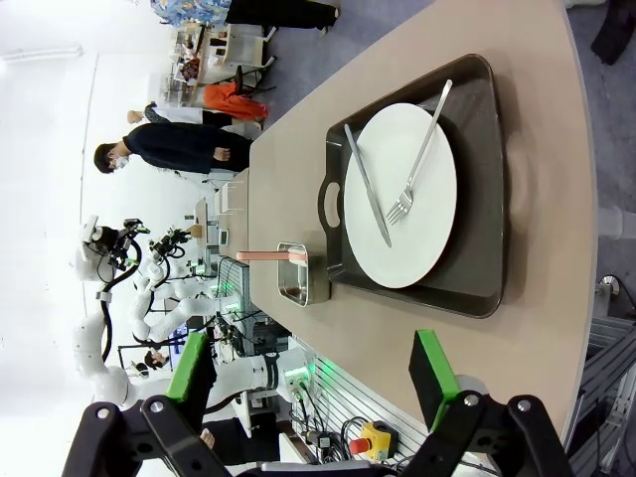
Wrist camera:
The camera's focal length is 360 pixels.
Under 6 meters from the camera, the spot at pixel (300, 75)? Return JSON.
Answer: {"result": true}
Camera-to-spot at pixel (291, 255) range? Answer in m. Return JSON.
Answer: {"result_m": 0.75}
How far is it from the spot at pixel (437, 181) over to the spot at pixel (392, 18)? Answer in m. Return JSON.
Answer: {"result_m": 1.95}
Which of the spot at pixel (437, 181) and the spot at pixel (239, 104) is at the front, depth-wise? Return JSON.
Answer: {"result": "spot at pixel (437, 181)"}
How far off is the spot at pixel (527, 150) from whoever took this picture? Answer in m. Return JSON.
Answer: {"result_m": 0.32}
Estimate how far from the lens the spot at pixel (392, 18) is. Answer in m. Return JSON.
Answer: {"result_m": 1.84}
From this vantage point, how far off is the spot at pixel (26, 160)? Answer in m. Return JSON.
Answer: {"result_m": 3.35}
